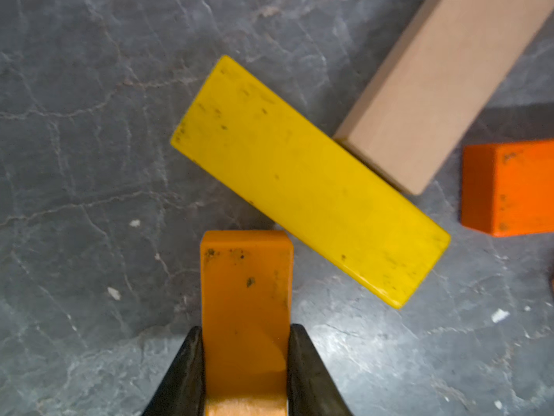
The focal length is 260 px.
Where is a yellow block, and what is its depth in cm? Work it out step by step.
Pixel: (242, 133)
Endpoints: (196, 98), (428, 271)
Span in pixels = √((428 − 196)² + (271 − 98)²) = 289 px
True span ≈ 8.9 cm
Depth = focal length × true span ÷ span in pixels = 260 × 8.9 ÷ 289 = 8.0 cm
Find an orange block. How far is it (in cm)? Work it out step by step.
Pixel: (543, 186)
Endpoints: (539, 141), (546, 232)
Span in pixels = √((546 − 539)² + (232 − 141)²) = 91 px
True span ≈ 2.8 cm
Depth = focal length × true span ÷ span in pixels = 260 × 2.8 ÷ 91 = 8.0 cm
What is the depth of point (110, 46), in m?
0.09
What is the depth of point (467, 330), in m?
0.10
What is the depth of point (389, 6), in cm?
8.8
